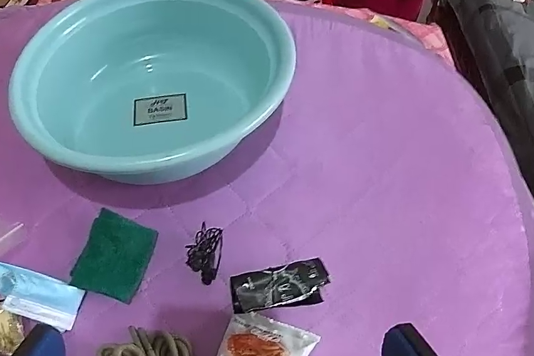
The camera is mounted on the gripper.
Looking at this picture, how long is the black packet near x=287, y=286?
=> 7.9cm
Please report the distance between the lens and the black packet near x=287, y=286.
=> 30.1cm
What gripper opening do I need for the black packet near x=287, y=286?
=> 3.1cm
